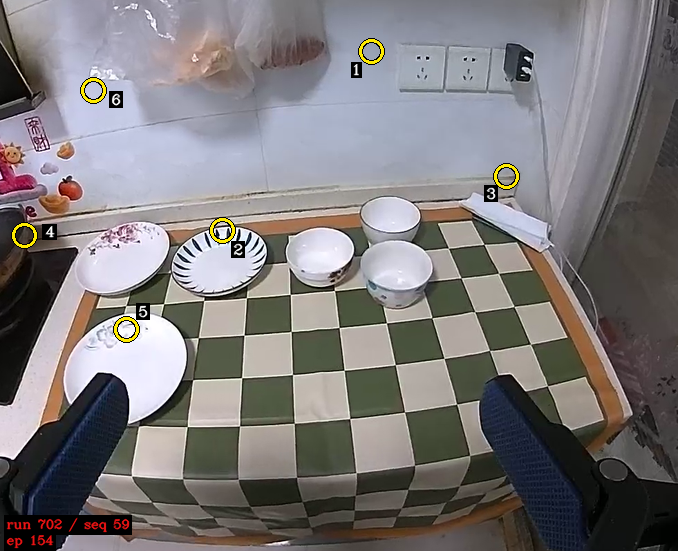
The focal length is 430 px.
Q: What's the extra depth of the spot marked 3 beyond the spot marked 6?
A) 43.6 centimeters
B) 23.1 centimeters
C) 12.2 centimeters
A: B)
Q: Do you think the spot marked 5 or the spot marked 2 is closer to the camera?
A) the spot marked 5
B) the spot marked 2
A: A)
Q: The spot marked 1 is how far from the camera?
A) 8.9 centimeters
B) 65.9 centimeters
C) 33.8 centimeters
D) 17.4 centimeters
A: B)
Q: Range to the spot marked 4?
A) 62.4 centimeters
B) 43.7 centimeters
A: A)
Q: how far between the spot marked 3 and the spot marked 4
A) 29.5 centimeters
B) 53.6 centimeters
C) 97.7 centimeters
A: C)
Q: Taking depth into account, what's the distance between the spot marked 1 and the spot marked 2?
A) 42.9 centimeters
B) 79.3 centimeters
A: A)
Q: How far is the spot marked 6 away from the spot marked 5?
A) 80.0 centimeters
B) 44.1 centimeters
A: B)
